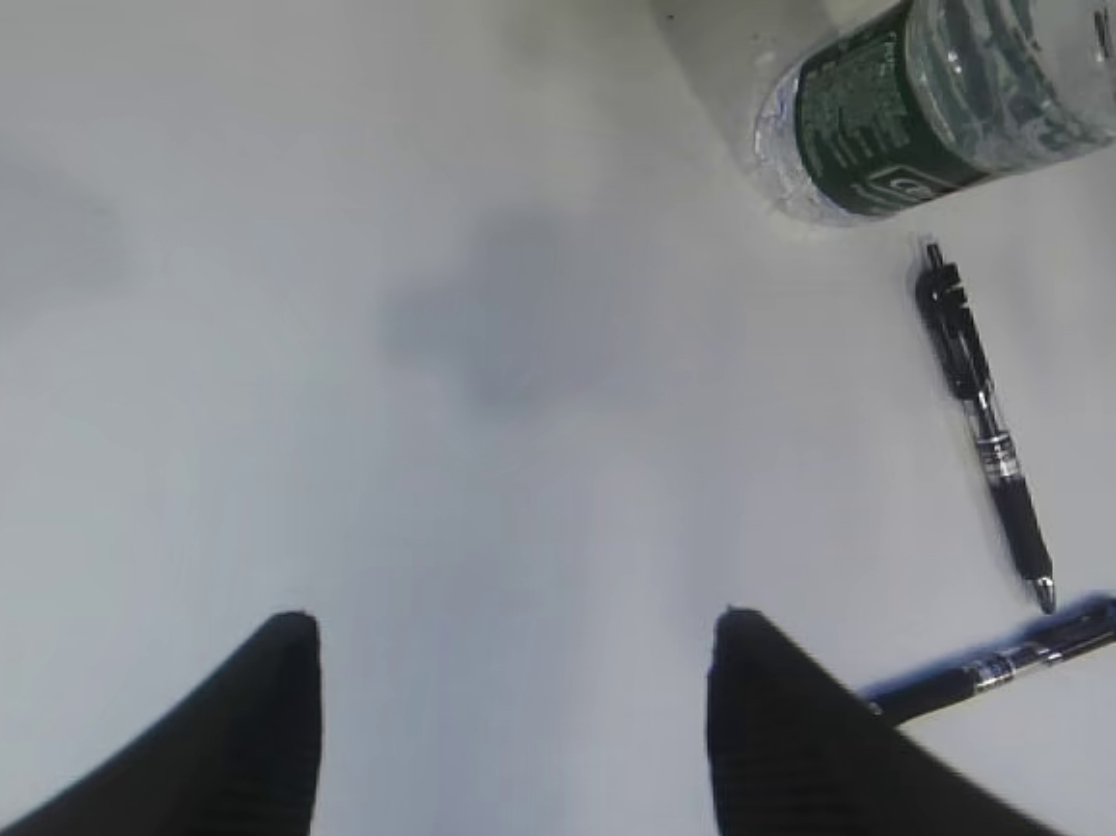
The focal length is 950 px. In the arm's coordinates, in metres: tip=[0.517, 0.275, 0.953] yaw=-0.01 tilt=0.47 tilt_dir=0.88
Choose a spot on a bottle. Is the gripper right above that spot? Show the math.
Bottle: pixel (947, 97)
Spot straight below the gripper: (335, 529)
Gap right in the picture ~ 0.148 m
Gap up in the picture ~ 0.118 m
Picture right, in the arm's axes = (cos(yaw), sin(yaw)) = (cos(-0.01), sin(-0.01)) = (1.000, -0.010)
Picture up, in the arm's axes = (-sin(yaw), cos(yaw)) = (0.010, 1.000)
Move = gap right * picture right + gap up * picture up = 0.148 * (1.000, -0.010) + 0.118 * (0.010, 1.000) = (0.149, 0.117) m
New position = tip + move = (0.517, 0.275) + (0.149, 0.117) = (0.666, 0.392) m
Distance to move = sqrt(0.149**2 + 0.117**2) = 0.189 m
Lined up (within 0.02 m)? 0.189 >= 0.02, so no
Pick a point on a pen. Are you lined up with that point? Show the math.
Pen: pixel (937, 293)
Spot straight below the gripper: (335, 529)
Gap right in the picture ~ 0.217 m
Gap up in the picture ~ 0.080 m
Picture right, in the arm's axes = (cos(yaw), sin(yaw)) = (cos(-0.01), sin(-0.01)) = (1.000, -0.010)
Picture up, in the arm's axes = (-sin(yaw), cos(yaw)) = (0.010, 1.000)
Move = gap right * picture right + gap up * picture up = 0.217 * (1.000, -0.010) + 0.080 * (0.010, 1.000) = (0.218, 0.078) m
New position = tip + move = (0.517, 0.275) + (0.218, 0.078) = (0.735, 0.353) m
Distance to move = sqrt(0.218**2 + 0.078**2) = 0.232 m
Lined up (within 0.02 m)? 0.232 >= 0.02, so no
